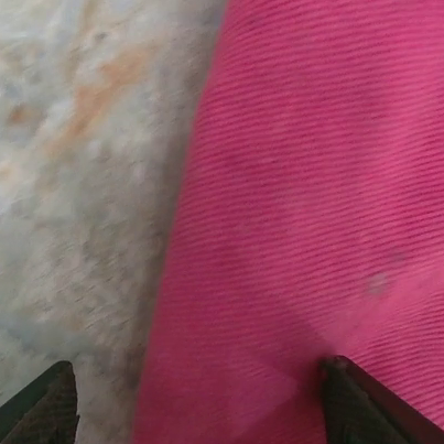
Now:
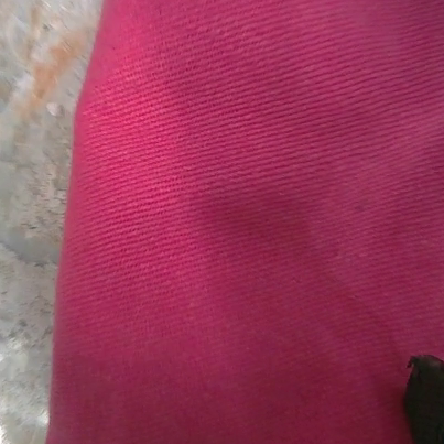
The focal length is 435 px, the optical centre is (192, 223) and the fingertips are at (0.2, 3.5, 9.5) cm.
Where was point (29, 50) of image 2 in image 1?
[73, 63]
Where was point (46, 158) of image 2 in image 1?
[78, 214]
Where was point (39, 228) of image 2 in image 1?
[57, 308]
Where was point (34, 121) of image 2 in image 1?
[68, 164]
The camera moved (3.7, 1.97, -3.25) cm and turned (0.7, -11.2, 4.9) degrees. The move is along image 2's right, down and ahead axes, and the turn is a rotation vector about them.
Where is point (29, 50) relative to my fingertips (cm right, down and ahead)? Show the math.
Match in image 1: (73, 63)
Lens distortion: small
With the camera's turn undone = (73, 63) rotated by (-0.7, 11.2, -4.9) degrees = (149, 81)
Shift in x = 149 - 29 = 120 px
Pixels from centre = 149 - 192 = -43 px
Depth = (focal length · move right - pixels from centre · move ahead) / shift = (435 · 3.7 - (-43) · (-3.25)) / 120 = (1609.5 - 139.75) / 120 = 1469.75 / 120 = 12.2 cm
Right of the camera = (x - centre x) · depth / focal length = (29 - 192) · 12.2 / 435 = -4.6 cm
Down from the camera = (y - centre y) · depth / focal length = (50 - 223) · 12.2 / 435 = -4.9 cm
From the fingertips = (right, down, depth) - fingertips = (-4.6, -4.9, 12.2) - (0.2, 3.5, 9.5) = (-4.8, -8.4, 2.7) cm
Between the fingers? no
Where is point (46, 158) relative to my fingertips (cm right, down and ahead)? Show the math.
Match in image 1: (78, 214)
Lens distortion: small
With the camera's turn undone = (78, 214) rotated by (-0.7, 11.2, -4.9) degrees = (165, 225)
Shift in x = 165 - 46 = 119 px
Pixels from centre = 165 - 192 = -27 px
Depth = (focal length · move right - pixels from centre · move ahead) / shift = (435 · 3.7 - (-27) · (-3.25)) / 119 = (1609.5 - 87.75) / 119 = 1521.75 / 119 = 12.8 cm
Right of the camera = (x - centre x) · depth / focal length = (46 - 192) · 12.8 / 435 = -4.3 cm
Down from the camera = (y - centre y) · depth / focal length = (158 - 223) · 12.8 / 435 = -1.9 cm
From the fingertips = (right, down, depth) - fingertips = (-4.3, -1.9, 12.8) - (0.2, 3.5, 9.5) = (-4.5, -5.4, 3.3) cm
Between the fingers? no
